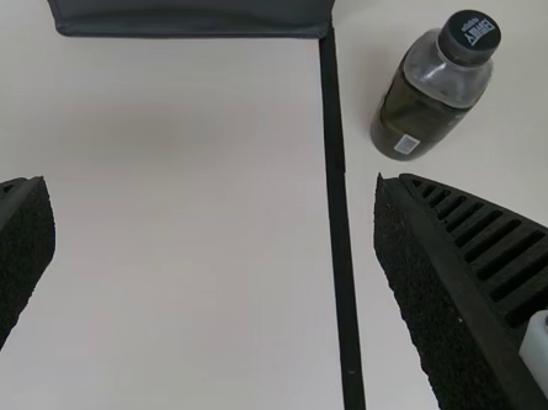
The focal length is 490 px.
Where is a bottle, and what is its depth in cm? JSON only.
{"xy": [442, 75], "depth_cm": 36.1}
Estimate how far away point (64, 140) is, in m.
0.47
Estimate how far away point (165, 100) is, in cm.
49.5
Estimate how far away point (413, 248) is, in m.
0.09
